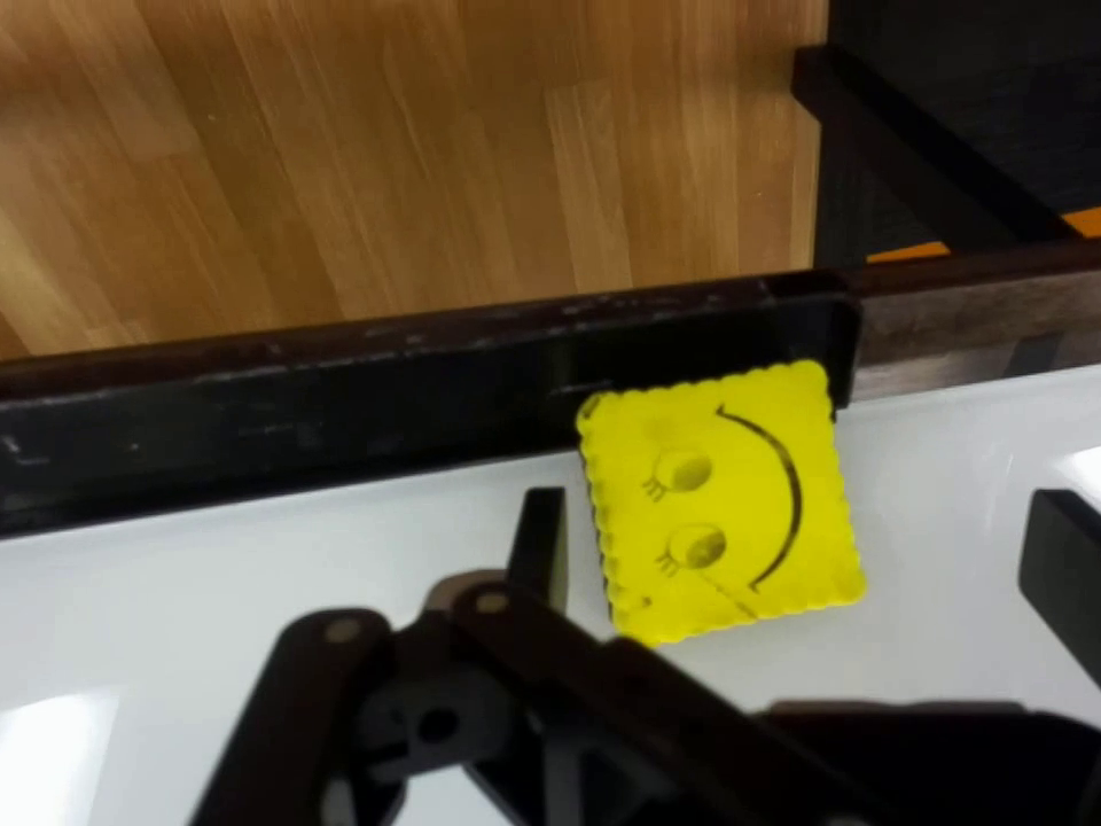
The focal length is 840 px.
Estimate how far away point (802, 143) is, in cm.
37.9
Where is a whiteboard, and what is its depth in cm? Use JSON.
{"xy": [251, 608], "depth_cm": 17.9}
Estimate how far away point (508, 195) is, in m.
0.366
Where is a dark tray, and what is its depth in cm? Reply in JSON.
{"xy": [251, 445], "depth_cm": 17.5}
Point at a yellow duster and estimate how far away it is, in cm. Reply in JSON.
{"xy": [723, 504], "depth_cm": 16.8}
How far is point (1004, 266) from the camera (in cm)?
20.3
